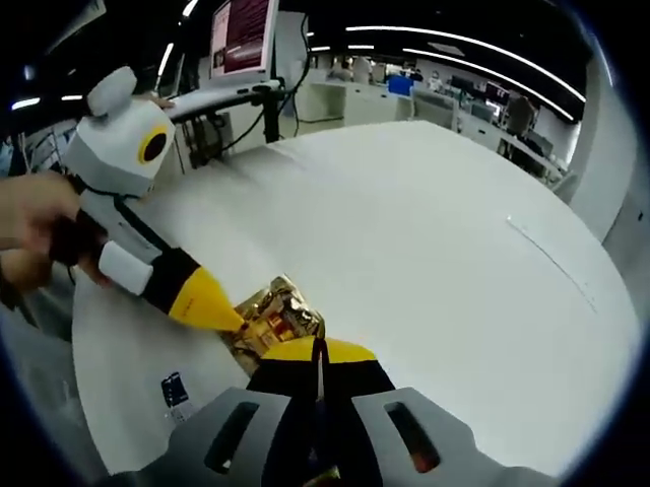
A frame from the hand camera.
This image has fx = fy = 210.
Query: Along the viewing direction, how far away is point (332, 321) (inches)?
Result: approximately 5.8 in
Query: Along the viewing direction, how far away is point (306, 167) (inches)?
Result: approximately 12.6 in
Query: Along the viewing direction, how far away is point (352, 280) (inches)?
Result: approximately 6.9 in
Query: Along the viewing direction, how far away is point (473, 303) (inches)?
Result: approximately 6.1 in
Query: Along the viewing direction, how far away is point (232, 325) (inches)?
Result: approximately 4.7 in
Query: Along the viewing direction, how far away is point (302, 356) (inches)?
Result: approximately 3.3 in
